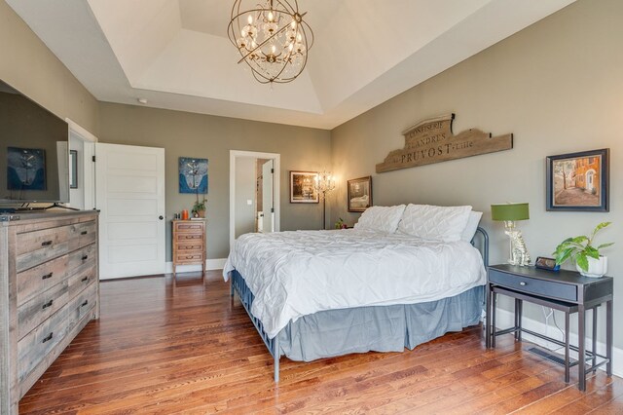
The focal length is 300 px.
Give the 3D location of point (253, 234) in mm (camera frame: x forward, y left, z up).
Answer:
(3533, 679, -314)

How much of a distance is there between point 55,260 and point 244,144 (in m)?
3.92

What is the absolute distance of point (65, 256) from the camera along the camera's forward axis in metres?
2.27

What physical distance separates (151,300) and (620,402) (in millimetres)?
4180

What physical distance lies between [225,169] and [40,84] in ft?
9.38

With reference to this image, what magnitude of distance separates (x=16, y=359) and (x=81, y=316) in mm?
1127

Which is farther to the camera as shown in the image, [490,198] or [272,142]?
[272,142]

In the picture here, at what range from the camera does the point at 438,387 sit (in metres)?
1.92

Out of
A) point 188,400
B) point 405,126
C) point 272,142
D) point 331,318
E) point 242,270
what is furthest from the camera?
point 272,142

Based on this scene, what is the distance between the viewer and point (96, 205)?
14.8ft

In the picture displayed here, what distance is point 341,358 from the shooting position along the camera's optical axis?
2.26 meters

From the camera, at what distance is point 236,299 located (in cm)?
368

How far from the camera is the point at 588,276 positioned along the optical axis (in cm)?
209

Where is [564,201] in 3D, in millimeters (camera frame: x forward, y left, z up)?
(2438, -2043, 51)

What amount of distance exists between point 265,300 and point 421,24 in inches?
115

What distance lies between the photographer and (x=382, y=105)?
15.4 feet

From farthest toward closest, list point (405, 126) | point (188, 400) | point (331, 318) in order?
point (405, 126) > point (331, 318) > point (188, 400)

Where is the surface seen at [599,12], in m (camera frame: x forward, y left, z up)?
(2.26, -2.16, 1.46)

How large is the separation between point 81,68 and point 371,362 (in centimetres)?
441

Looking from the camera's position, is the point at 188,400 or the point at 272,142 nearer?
the point at 188,400

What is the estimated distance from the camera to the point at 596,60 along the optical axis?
2.28 metres

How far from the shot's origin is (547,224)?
258 cm

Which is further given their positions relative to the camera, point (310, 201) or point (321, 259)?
point (310, 201)
